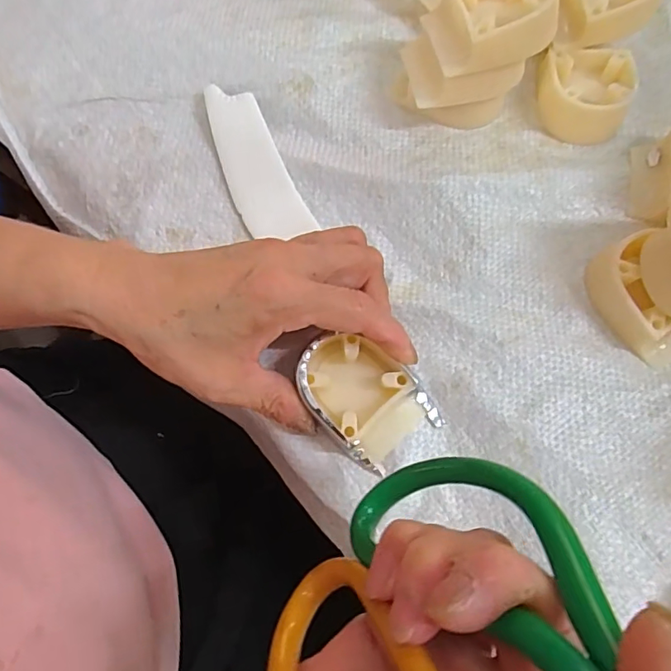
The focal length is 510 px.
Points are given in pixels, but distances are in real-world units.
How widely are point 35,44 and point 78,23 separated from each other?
0.029 metres

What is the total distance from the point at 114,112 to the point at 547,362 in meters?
0.281

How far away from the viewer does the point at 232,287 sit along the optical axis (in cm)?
20.5

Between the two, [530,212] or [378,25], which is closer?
[530,212]

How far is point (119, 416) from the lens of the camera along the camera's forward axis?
0.340 m

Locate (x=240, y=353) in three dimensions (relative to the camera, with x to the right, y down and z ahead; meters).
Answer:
(-0.040, 0.008, 0.219)

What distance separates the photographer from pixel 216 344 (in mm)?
211

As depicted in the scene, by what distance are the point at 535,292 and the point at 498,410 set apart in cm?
6.7

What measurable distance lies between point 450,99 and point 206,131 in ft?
0.460

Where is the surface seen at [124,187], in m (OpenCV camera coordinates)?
(-0.120, -0.084, 0.293)

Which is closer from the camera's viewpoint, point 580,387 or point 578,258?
point 580,387

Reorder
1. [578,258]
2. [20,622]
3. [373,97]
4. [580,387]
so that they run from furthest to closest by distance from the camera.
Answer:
[373,97], [578,258], [580,387], [20,622]

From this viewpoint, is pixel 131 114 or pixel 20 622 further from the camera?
pixel 131 114

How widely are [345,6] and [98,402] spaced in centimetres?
30.1

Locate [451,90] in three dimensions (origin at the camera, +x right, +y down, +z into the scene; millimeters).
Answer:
(61, -128, 269)

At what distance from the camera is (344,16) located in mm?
318

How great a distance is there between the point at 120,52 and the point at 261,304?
211 mm

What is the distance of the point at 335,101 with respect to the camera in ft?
0.991

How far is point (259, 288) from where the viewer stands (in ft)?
0.666

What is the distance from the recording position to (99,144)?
30.2 cm

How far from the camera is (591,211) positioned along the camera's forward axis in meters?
0.276

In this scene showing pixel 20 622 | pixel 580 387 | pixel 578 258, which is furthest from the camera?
pixel 578 258

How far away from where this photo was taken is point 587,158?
0.944ft
